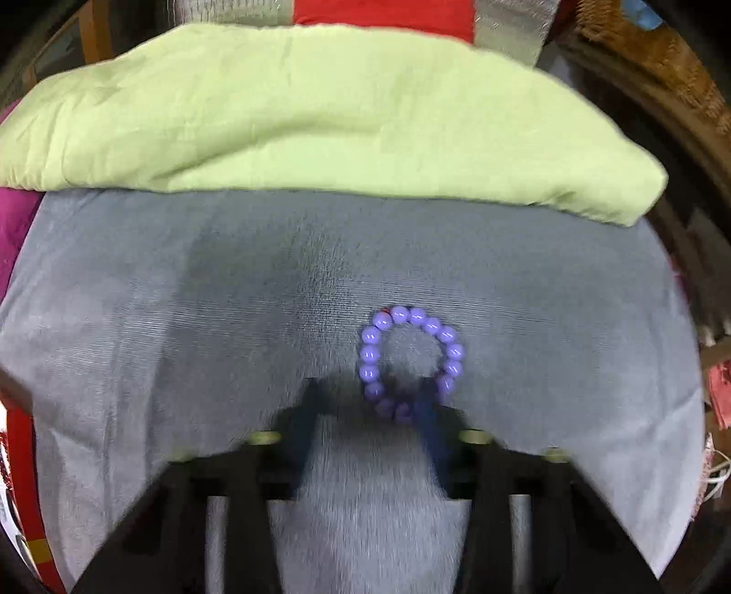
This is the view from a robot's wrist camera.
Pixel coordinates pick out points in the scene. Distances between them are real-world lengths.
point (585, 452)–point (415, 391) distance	5.0 inches
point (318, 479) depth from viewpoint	4.4 inches
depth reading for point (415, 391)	5.1 inches
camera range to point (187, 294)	5.7 inches
